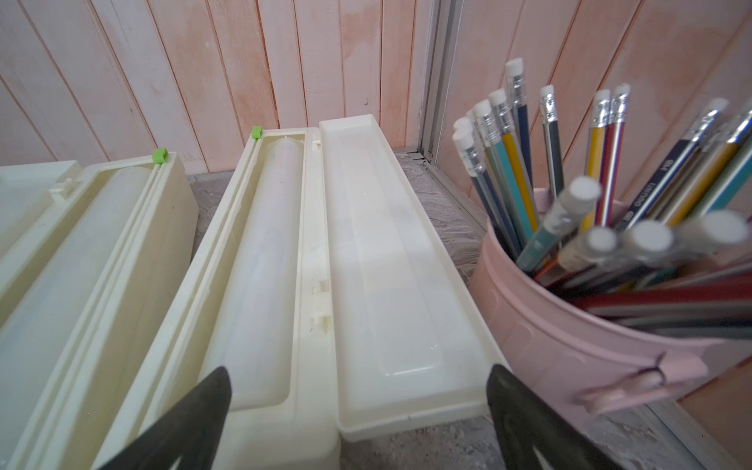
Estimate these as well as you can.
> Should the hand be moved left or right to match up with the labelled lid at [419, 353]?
Right
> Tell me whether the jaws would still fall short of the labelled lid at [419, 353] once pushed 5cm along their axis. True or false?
False
